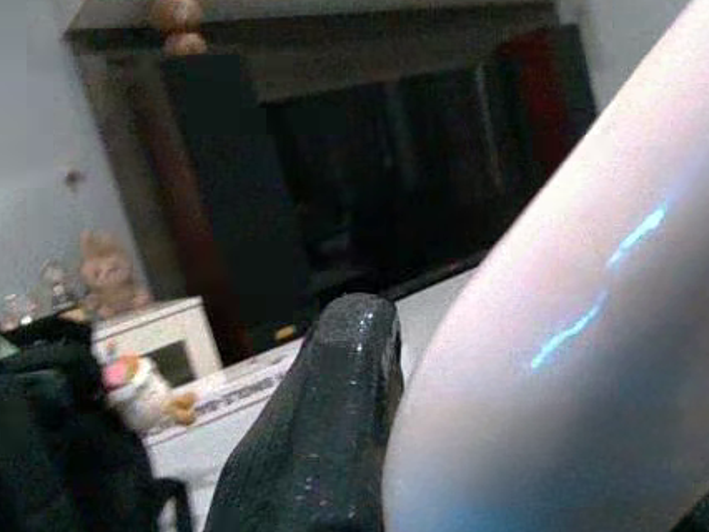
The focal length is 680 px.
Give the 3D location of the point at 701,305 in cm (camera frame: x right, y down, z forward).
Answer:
(2.8, 0.3, 5.3)

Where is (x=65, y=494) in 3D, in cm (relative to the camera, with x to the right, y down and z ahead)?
(-27.3, 21.7, 66.1)

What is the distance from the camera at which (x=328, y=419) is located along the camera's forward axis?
65mm

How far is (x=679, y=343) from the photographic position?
0.054m

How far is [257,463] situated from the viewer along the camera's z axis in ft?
0.205

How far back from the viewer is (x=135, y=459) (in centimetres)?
79.5

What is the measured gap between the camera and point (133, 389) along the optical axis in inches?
32.29

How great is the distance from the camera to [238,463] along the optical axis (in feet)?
0.212

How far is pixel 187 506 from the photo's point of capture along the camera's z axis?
81.8 centimetres

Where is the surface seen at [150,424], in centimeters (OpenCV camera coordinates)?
(-24.4, 19.1, 83.1)

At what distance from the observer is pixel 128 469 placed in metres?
0.773

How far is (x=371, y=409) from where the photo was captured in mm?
68
